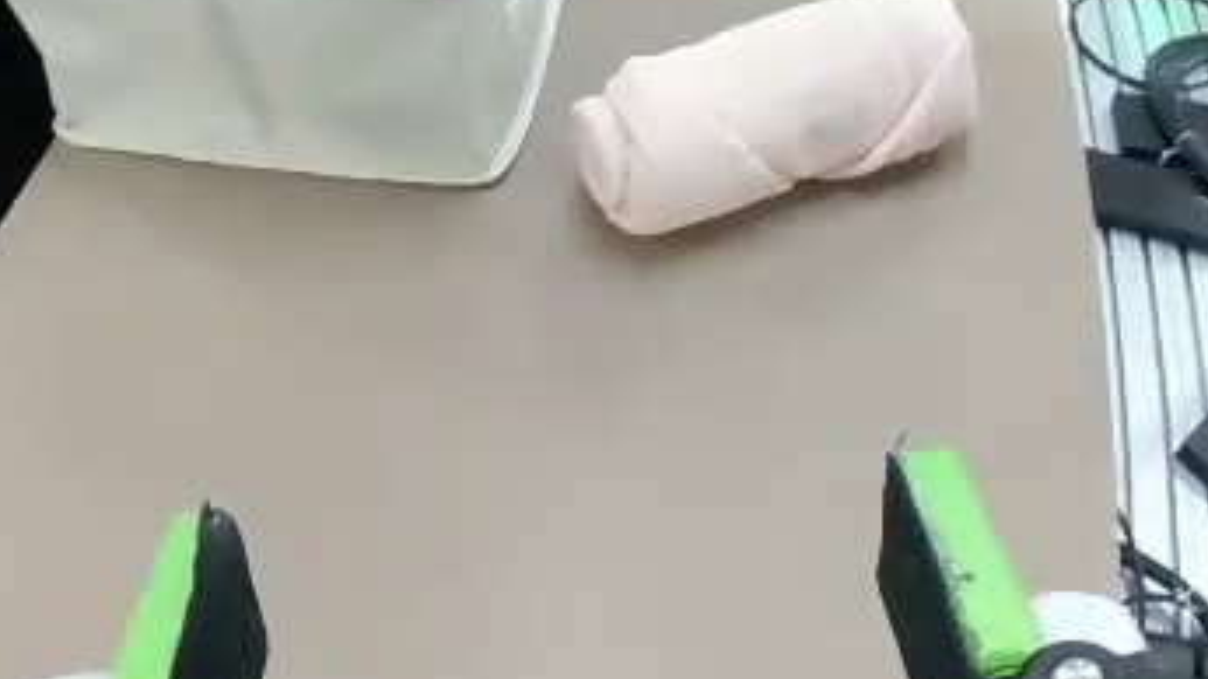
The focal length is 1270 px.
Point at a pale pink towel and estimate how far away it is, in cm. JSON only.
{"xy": [835, 89], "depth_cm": 61.4}
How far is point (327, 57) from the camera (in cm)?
63.9
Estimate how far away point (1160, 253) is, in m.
0.77
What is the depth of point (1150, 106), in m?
0.85
